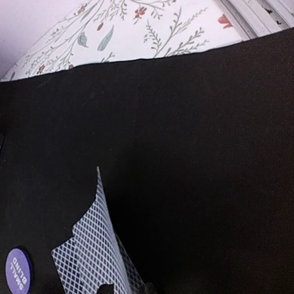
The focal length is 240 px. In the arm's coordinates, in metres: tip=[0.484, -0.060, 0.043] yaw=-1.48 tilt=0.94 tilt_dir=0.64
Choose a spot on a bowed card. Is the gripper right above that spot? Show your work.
Bowed card: at (97, 241)
Spot straight below the gripper: (156, 284)
Error right in the image ~ -0.038 m
Error up in the image ~ 0.024 m
Image right, in the arm's axes = (cos(yaw), sin(yaw)) = (cos(-1.48), sin(-1.48)) = (0.091, -0.996)
Image up, in the arm's axes = (-sin(yaw), cos(yaw)) = (0.996, 0.091)
Move = error right * image right + error up * image up = -0.038 * (0.091, -0.996) + 0.024 * (0.996, 0.091) = (0.020, 0.040) m
Goal = tip + move = (0.484, -0.060) + (0.020, 0.040) = (0.504, -0.020) m
Length of the move = sqrt(0.020**2 + 0.040**2) = 0.045 m
Lined up (within 0.02 m)? 0.045 >= 0.02, so no
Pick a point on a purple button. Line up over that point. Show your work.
Purple button: at (17, 272)
Spot straight below the gripper: (156, 284)
Error right in the image ~ -0.142 m
Error up in the image ~ -0.007 m (measured parallel to the ground, though from here the point appears above the landing spot)
Image right, in the arm's axes = (cos(yaw), sin(yaw)) = (cos(-1.48), sin(-1.48)) = (0.091, -0.996)
Image up, in the arm's axes = (-sin(yaw), cos(yaw)) = (0.996, 0.091)
Move = error right * image right + error up * image up = -0.142 * (0.091, -0.996) + (-0.007) * (0.996, 0.091) = (-0.020, 0.141) m
Goal = tip + move = (0.484, -0.060) + (-0.020, 0.141) = (0.464, 0.081) m
Length of the move = sqrt((-0.020)**2 + 0.141**2) = 0.142 m
Already lined up (within 0.02 m)? 0.142 >= 0.02, so no
